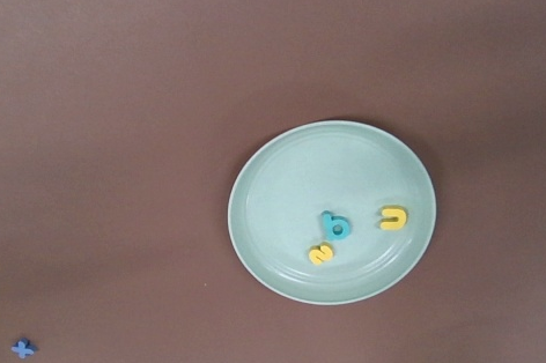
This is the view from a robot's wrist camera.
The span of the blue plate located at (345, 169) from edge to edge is 20.0 cm.
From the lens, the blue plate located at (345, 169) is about 42.8 cm away.
